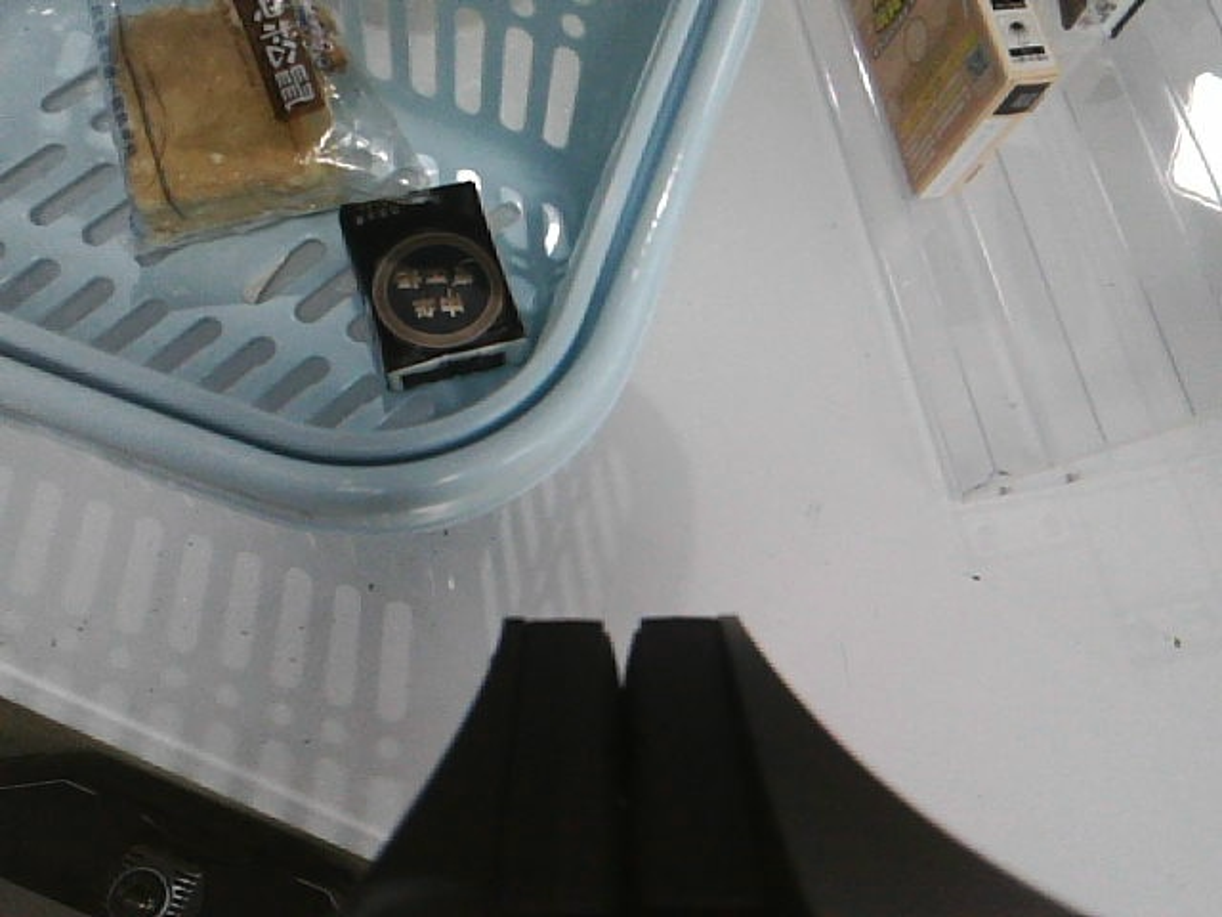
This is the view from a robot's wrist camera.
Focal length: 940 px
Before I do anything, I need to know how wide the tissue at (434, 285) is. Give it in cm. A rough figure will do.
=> Somewhere near 5cm.
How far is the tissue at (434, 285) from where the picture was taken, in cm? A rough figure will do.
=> Somewhere near 36cm.
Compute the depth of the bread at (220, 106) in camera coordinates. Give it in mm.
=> It's about 350mm away.
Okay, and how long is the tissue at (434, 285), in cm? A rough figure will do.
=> 8cm.
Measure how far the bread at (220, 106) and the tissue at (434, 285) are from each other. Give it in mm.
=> About 100mm.
